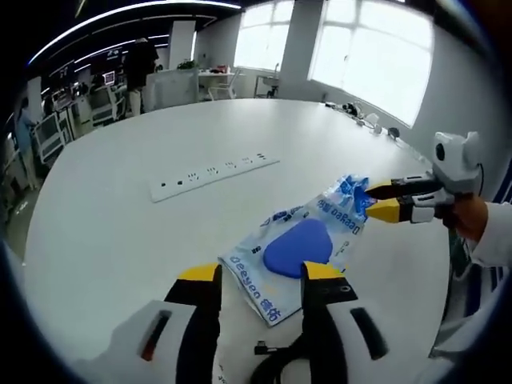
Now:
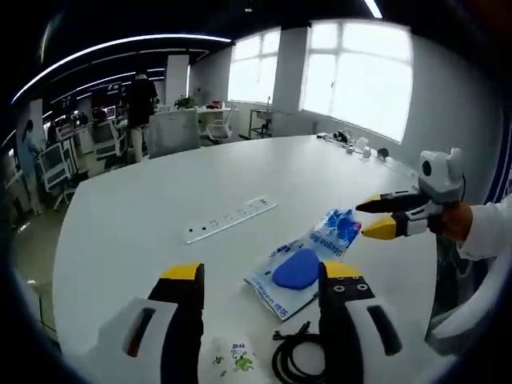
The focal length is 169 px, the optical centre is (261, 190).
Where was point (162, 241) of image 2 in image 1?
[127, 198]
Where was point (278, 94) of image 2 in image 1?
[287, 62]
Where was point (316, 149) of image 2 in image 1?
[324, 114]
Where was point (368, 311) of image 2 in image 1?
on the gripper
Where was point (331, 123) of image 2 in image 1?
[341, 96]
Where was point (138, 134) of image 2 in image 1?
[135, 96]
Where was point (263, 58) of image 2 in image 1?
[274, 26]
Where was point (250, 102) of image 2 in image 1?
[256, 69]
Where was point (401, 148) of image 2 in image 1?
[412, 132]
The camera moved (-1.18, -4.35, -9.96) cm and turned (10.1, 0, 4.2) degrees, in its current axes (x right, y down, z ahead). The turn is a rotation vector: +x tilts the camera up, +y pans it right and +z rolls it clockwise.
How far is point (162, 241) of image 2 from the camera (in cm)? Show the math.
Match in image 1: (127, 198)
Lens distortion: too large to triangulate
Depth ≈ 33.2 cm
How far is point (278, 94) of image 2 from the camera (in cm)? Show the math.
Match in image 1: (287, 62)
Lens distortion: too large to triangulate
Depth ≈ 277.3 cm
